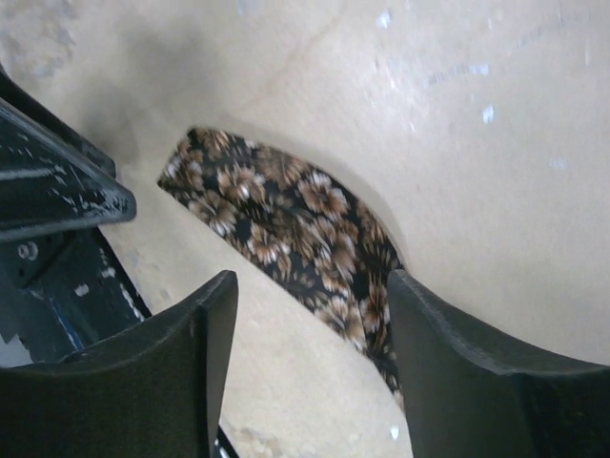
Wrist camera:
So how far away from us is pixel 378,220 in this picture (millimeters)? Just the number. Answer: 211
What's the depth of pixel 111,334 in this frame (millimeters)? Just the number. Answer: 289
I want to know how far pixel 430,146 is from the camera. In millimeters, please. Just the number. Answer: 200
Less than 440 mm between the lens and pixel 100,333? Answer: yes
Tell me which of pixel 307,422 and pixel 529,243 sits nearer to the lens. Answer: pixel 529,243
